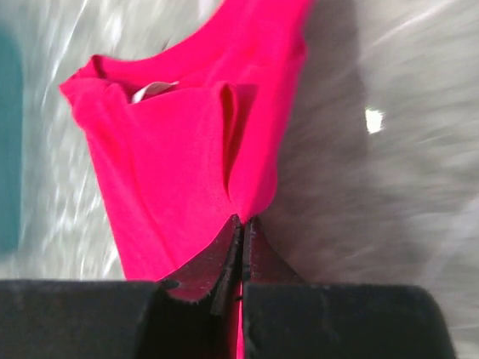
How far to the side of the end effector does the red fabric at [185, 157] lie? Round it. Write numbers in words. two inches to the left
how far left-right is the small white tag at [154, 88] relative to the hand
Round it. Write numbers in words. three inches to the left
